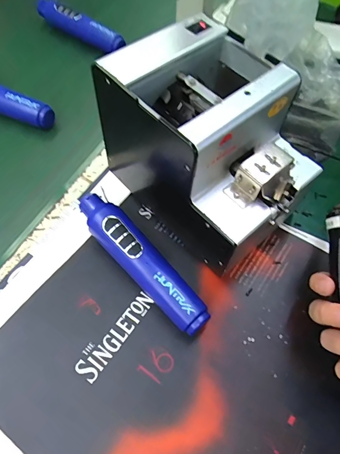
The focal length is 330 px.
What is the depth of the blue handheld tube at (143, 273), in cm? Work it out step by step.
Endpoints: (82, 196), (200, 329)
Real size ≈ 17.6 cm
Size in pixels = √((200 − 82)² + (329 − 196)²) = 178 px
Distance from the camera = focal length × real size / size in pixels = 330 × 17.6 / 178 = 32.6 cm
